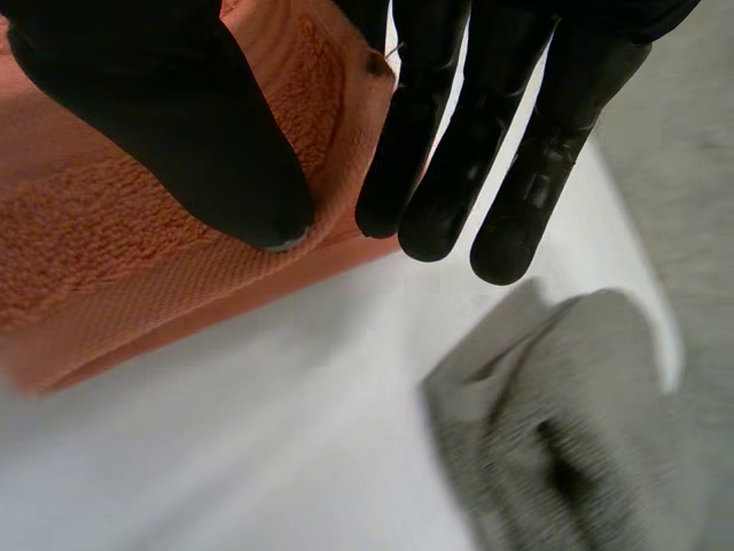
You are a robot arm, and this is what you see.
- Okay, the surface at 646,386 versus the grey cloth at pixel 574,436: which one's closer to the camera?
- the grey cloth at pixel 574,436
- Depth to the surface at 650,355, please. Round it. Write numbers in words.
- thirty-three centimetres
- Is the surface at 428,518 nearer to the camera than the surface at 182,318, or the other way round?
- the surface at 182,318
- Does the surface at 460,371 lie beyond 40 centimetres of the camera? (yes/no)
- no
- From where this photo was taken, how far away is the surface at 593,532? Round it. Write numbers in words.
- twenty centimetres
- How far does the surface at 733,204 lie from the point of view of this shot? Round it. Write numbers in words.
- fifty-one centimetres
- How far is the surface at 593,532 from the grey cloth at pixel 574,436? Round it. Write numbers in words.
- four centimetres
